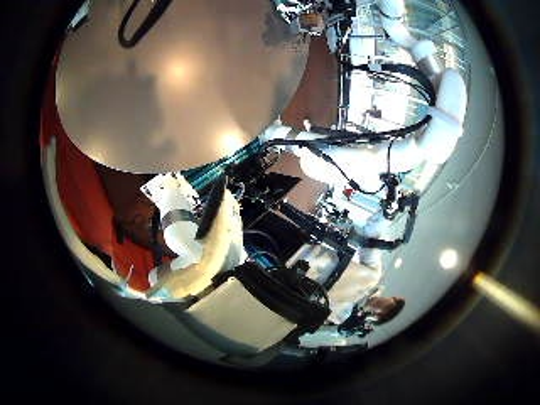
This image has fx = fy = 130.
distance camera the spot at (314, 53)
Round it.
It's 176 cm away.
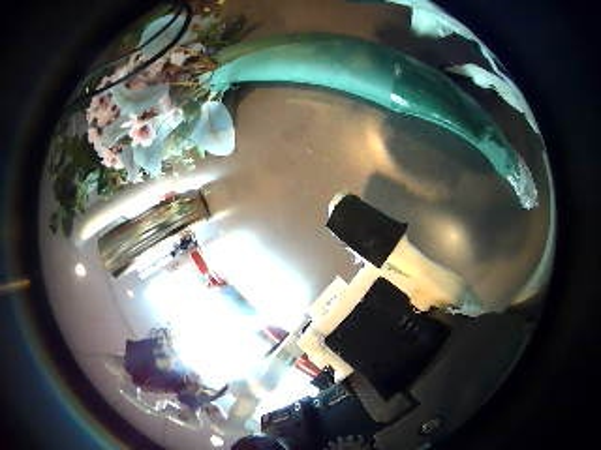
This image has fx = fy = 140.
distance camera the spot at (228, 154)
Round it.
It's 17 cm away.
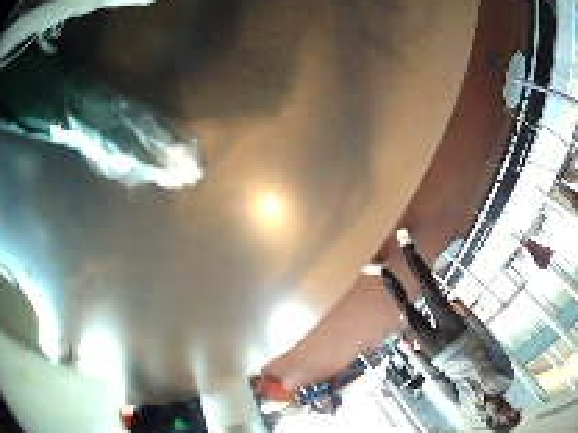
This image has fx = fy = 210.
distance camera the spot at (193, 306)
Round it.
It's 10 cm away.
